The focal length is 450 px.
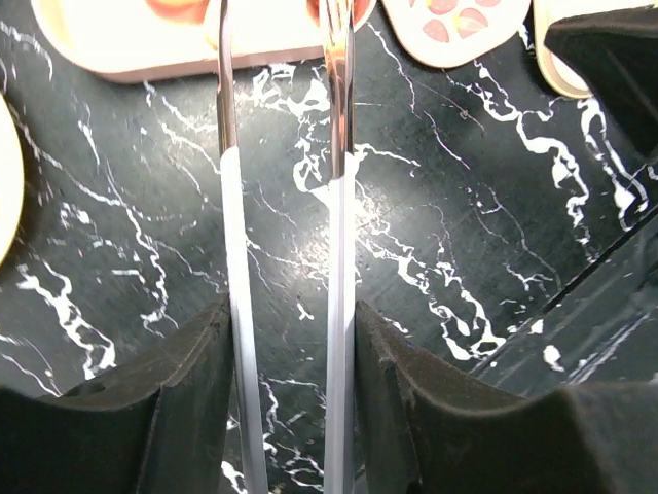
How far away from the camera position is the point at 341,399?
12.7 centimetres

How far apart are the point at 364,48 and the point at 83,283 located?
24.7cm

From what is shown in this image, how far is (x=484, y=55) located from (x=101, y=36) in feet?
0.84

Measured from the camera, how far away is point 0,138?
0.821 feet

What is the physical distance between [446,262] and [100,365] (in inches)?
10.31

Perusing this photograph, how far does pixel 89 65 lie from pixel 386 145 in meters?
0.19

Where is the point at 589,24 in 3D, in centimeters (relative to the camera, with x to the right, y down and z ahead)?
(11.2, -9.6, 19.9)

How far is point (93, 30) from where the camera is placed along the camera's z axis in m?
0.26

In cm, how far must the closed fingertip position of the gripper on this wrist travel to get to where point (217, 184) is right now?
17.2

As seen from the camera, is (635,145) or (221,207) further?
(221,207)

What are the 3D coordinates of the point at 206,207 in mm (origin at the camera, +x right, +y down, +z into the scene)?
(-84, -27, 297)

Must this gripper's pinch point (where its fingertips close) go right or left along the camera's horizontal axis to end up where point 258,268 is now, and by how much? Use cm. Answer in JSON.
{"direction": "left", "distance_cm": 3.8}

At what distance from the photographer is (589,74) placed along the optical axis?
0.698 ft

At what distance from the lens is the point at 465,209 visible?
0.34 m

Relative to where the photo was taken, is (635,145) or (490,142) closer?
(635,145)

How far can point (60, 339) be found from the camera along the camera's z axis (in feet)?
0.95

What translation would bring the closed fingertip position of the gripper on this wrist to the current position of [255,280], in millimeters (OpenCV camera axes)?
(-40, 5, 164)

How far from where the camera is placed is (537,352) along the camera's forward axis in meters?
0.38

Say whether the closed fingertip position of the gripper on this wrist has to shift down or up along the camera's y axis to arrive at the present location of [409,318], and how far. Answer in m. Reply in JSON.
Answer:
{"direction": "down", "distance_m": 0.035}

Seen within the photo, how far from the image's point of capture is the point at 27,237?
10.84 inches

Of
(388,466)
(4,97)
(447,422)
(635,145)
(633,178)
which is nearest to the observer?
(447,422)

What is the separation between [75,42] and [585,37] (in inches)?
10.54

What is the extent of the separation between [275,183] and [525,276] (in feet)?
0.69

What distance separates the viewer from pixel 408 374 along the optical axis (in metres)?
0.08

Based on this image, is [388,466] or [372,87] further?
[372,87]

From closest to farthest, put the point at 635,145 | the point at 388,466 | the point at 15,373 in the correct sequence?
the point at 388,466
the point at 635,145
the point at 15,373

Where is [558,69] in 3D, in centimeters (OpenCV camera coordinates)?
(16.0, -12.4, 32.1)
